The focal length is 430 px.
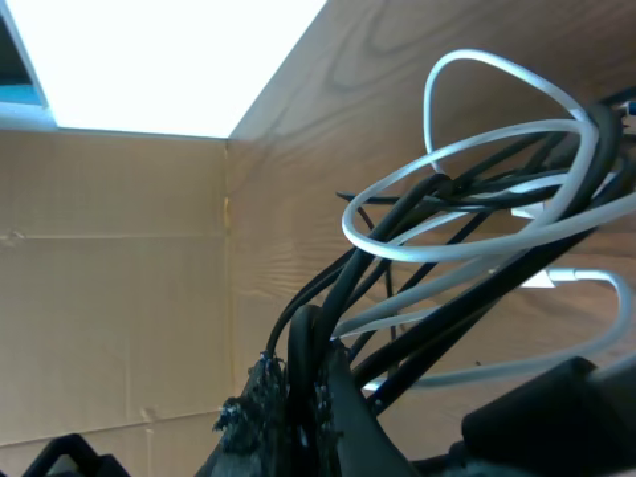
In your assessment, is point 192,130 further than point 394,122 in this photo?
Yes

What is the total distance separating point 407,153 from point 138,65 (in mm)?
471

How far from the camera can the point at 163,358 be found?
86.9 cm

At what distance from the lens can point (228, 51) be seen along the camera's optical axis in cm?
60.1

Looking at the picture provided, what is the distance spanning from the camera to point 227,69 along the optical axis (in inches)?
25.71

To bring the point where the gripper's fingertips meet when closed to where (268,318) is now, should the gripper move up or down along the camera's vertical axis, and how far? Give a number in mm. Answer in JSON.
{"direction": "down", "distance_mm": 96}

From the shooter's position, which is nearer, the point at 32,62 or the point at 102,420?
the point at 32,62

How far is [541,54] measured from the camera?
9.92 inches

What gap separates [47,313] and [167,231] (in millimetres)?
278

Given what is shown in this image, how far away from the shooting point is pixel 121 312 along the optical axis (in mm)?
843

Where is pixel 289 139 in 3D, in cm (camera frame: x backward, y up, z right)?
(-60.7, 14.0, -4.1)

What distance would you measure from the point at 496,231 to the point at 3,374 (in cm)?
88.4

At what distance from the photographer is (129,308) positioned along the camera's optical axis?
0.85m

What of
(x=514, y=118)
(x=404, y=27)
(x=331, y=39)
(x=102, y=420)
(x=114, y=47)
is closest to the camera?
(x=514, y=118)

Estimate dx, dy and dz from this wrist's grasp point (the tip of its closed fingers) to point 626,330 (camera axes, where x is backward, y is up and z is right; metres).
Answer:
(-0.119, -0.009, 0.153)

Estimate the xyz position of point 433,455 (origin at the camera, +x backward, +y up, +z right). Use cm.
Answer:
(-34.0, -16.8, 8.9)

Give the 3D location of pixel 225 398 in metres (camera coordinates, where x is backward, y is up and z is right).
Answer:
(-0.912, -0.343, -0.199)

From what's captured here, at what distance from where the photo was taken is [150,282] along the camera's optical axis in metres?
0.87

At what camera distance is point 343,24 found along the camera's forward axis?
1.514 feet

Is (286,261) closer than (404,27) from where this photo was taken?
No

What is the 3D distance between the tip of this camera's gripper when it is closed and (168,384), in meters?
0.87

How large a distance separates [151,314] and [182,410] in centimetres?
21.0

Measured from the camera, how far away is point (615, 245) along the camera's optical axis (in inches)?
8.58

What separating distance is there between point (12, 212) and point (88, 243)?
146 mm

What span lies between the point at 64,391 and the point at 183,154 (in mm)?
532

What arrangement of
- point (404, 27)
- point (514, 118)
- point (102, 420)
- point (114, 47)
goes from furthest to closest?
point (102, 420), point (114, 47), point (404, 27), point (514, 118)

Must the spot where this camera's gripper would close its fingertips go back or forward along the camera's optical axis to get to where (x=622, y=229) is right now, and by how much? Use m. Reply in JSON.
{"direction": "forward", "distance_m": 0.121}
